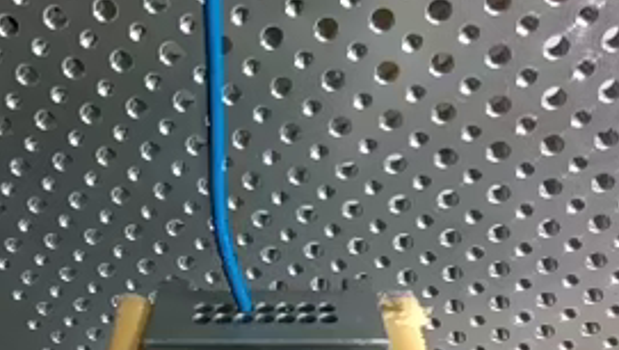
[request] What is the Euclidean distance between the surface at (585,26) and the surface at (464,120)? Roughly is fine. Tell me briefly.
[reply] Close to 5 cm.
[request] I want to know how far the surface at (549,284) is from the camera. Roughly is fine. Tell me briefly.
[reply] Roughly 31 cm.
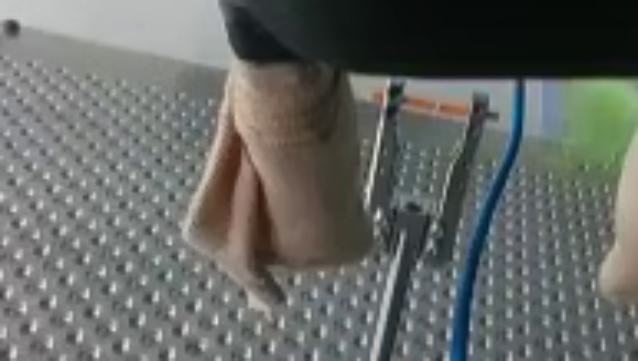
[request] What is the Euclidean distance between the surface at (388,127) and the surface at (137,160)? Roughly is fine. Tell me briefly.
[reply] Close to 31 cm.
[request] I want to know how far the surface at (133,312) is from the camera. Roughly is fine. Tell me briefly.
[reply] Roughly 48 cm.
